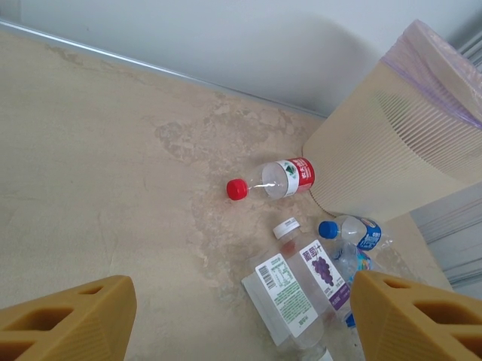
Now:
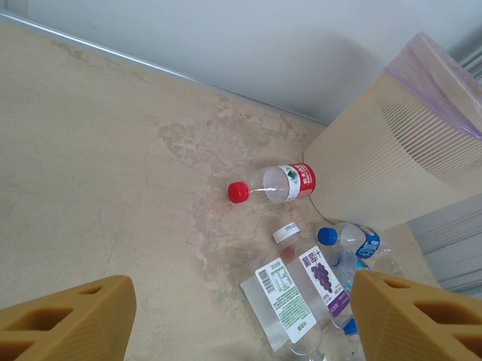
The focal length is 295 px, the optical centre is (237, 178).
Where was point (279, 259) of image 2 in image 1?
[279, 255]
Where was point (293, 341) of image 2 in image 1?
[295, 336]
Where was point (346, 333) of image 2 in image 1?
[348, 325]
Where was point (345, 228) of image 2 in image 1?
[346, 221]
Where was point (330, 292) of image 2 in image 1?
[331, 285]
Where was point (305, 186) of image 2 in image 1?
[304, 180]
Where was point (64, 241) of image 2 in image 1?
[64, 244]
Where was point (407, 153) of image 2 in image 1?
[406, 143]
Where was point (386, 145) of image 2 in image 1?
[384, 136]
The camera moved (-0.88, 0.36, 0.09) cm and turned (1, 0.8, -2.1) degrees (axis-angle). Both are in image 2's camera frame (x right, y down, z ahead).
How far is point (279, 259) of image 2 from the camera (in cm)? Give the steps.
In image 1: (279, 255)
Lens distortion: small
Corrected for the turn = (279, 255) rotated by (-1, -0.8, 2.1) degrees = (272, 262)
Shift in x = 272 − 279 = -7 px, too small to triangulate
Depth ≈ 39.2 cm
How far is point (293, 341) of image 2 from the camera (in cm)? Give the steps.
In image 1: (295, 336)
Lens distortion: small
Corrected for the turn = (295, 336) rotated by (-1, -0.8, 2.1) degrees = (285, 344)
Shift in x = 285 − 293 = -8 px, too small to triangulate
Depth ≈ 33.7 cm
